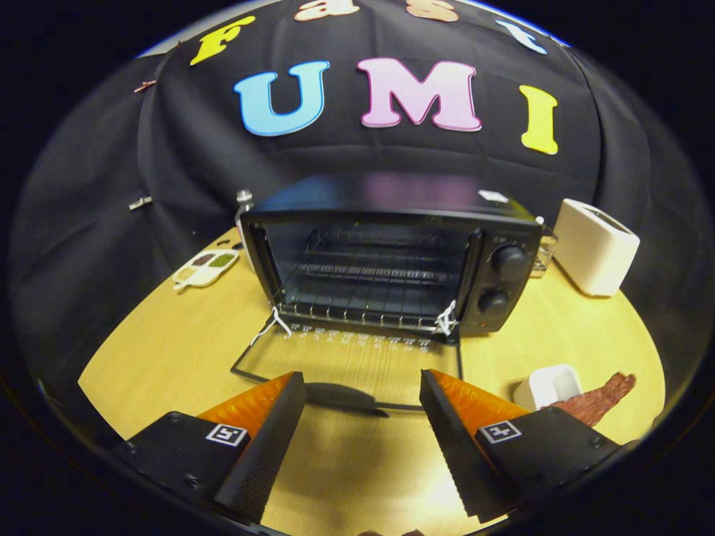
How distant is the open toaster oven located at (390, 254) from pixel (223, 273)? 34.7cm
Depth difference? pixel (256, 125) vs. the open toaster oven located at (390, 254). 17.5cm
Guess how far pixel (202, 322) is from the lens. 34.6cm
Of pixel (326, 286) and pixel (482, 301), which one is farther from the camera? Pixel (326, 286)
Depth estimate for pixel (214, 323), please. 34.4cm
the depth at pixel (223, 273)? 46.3cm
